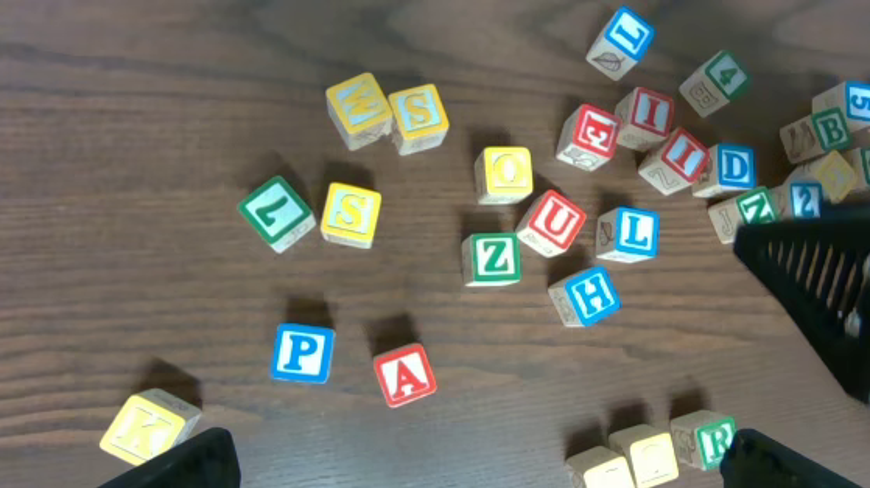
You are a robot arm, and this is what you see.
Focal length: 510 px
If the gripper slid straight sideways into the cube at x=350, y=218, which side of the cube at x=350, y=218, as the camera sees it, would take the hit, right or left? Right.
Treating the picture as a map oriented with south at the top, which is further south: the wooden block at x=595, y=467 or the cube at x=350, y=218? The cube.
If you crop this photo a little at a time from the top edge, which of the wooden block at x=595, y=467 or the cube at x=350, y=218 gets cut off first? The cube.
